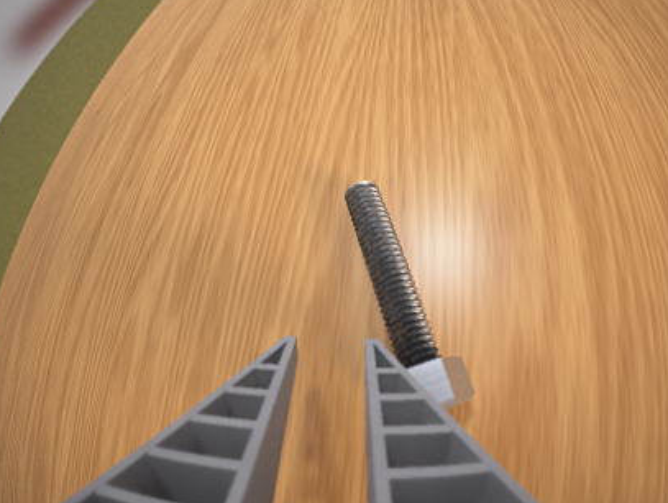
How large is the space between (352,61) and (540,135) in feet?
0.320

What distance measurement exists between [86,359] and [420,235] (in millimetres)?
149

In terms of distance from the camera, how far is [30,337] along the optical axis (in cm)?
16.5

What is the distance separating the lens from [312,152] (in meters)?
0.155

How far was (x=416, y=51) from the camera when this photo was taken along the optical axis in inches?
6.54

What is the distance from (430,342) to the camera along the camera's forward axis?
0.318 ft

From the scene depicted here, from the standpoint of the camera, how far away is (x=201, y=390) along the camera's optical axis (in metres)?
0.124

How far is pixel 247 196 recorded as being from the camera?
0.511 feet

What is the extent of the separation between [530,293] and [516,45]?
0.392ft

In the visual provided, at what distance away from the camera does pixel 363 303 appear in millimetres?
121

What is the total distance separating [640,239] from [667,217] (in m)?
0.015

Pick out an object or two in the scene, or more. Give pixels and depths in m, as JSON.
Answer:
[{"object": "bolt", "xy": [402, 299], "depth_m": 0.104}]

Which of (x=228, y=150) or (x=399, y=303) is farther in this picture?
(x=228, y=150)

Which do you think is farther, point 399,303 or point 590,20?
point 590,20

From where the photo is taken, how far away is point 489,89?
143 millimetres

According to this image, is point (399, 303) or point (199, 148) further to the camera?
point (199, 148)

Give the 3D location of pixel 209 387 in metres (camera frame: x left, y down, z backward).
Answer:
(0.042, 0.046, -0.124)

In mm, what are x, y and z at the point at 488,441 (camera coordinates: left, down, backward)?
(-41, 52, -92)
